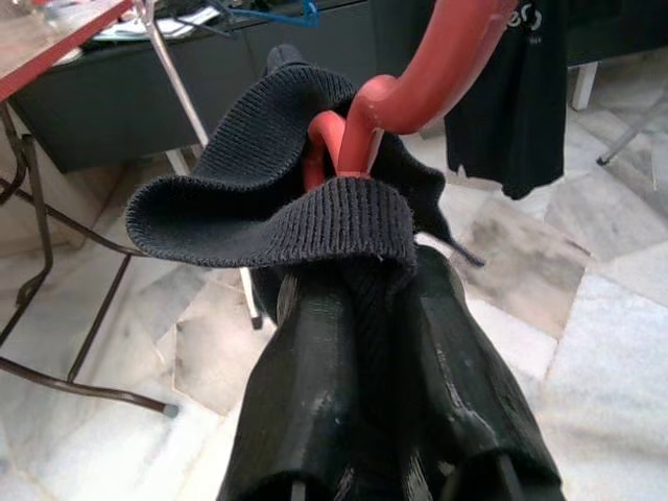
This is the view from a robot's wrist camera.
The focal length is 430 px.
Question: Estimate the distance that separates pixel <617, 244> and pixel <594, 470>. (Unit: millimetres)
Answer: 572 mm

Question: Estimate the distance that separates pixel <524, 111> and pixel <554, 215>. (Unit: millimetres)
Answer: 415 mm

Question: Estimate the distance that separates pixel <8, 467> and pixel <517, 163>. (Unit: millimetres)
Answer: 1284 mm

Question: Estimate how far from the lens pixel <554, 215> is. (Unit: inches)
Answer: 45.5 in

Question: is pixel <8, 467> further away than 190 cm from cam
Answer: no

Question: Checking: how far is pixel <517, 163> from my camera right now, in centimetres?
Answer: 93.8 cm

